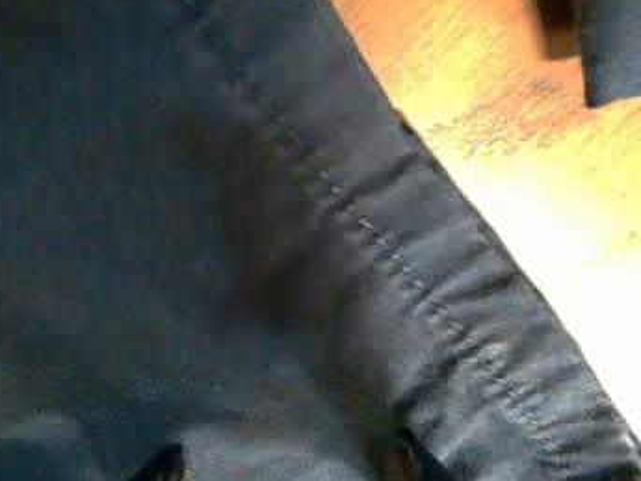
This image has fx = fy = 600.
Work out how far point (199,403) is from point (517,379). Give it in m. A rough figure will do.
0.05 m
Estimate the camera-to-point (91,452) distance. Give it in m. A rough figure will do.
0.08 m
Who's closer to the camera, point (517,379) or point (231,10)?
Point (231,10)
